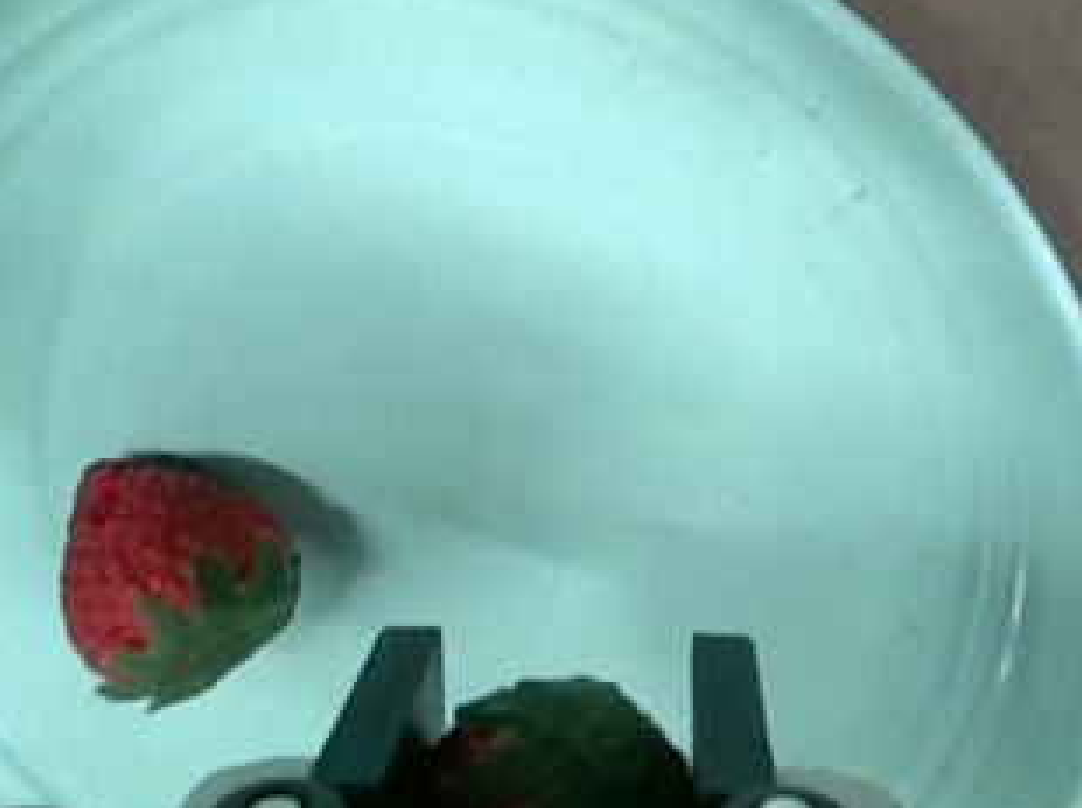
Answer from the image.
With the gripper opened to 52 millimetres, will the red strawberry at (183, 575) fit between the fingers? (yes/no)
yes
Estimate the distance that separates the red strawberry at (183, 575) and the pale mint-green plate at (414, 166). Roughly is fine. Say it as you would aloud.
sixty-three millimetres
How far away does the red strawberry at (183, 575) sit from the point where this was shot? Roughly is fine. Say it as you would aloud.
one hundred eighty millimetres
